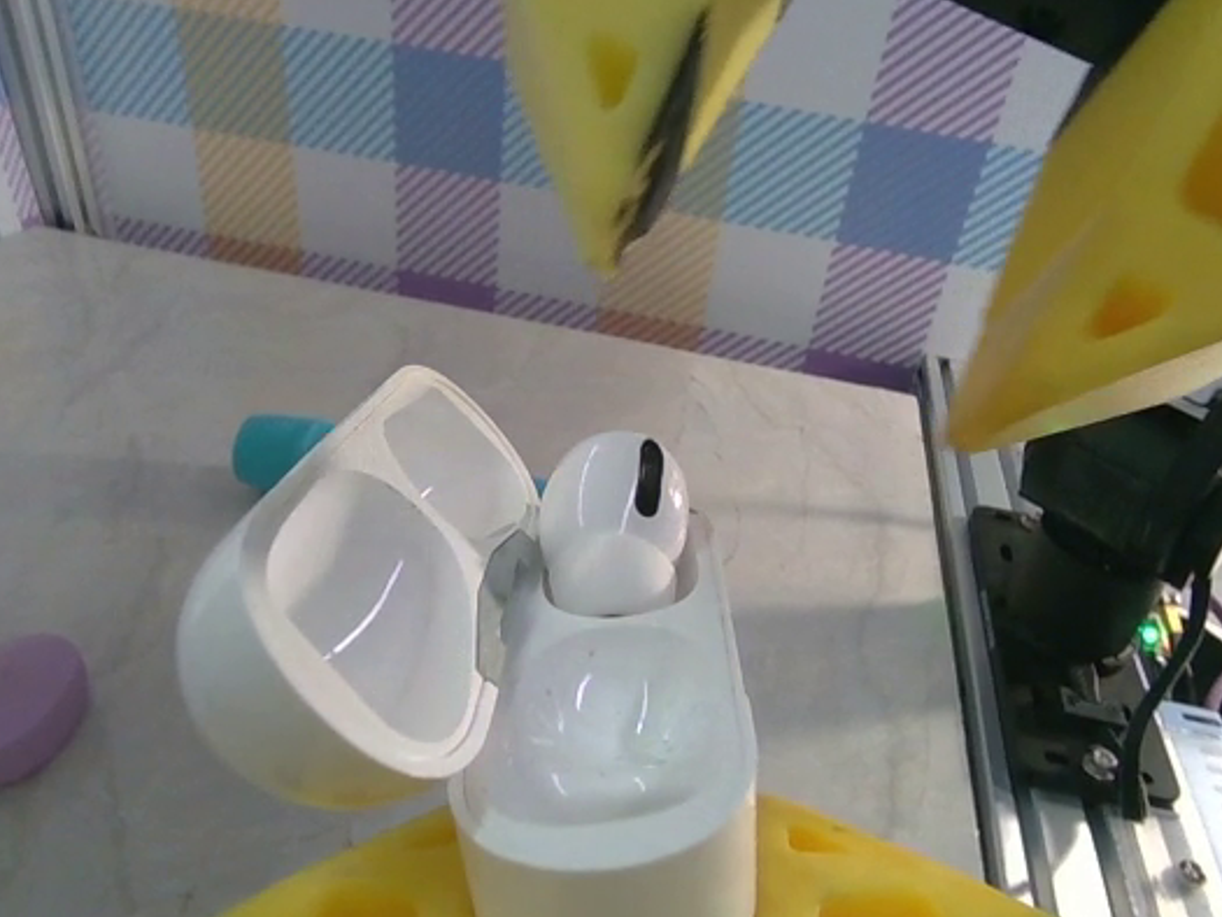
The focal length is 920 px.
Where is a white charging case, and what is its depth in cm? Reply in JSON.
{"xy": [378, 648], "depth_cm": 6.1}
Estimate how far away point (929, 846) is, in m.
0.360
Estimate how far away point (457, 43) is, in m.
0.665
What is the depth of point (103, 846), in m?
0.321
